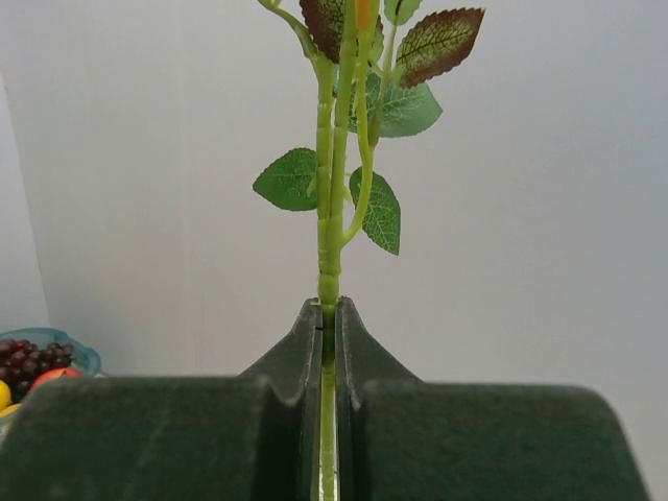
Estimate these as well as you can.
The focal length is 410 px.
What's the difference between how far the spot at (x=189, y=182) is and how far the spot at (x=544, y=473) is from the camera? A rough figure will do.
58 cm

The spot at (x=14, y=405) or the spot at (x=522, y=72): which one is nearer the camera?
the spot at (x=522, y=72)

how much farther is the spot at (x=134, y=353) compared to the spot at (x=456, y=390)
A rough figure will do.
73 cm

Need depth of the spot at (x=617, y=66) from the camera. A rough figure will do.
37 cm

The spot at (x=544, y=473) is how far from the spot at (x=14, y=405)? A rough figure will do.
81 cm

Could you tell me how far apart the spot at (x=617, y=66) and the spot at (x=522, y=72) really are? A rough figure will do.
8 cm

